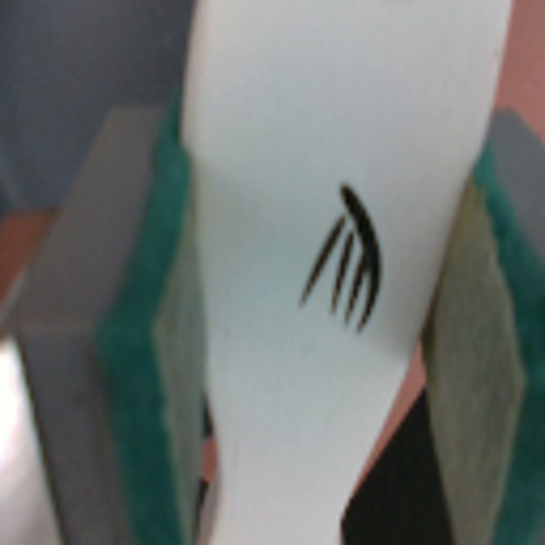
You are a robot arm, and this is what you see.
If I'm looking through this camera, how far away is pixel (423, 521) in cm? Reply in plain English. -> Its depth is about 27.7 cm.
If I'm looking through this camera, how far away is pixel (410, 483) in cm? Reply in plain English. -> Its depth is about 26.7 cm.
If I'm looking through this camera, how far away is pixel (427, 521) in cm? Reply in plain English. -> Its depth is about 27.8 cm.
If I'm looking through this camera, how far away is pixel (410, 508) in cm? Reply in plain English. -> Its depth is about 27.3 cm.
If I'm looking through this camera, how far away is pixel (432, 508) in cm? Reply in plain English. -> Its depth is about 27.5 cm.
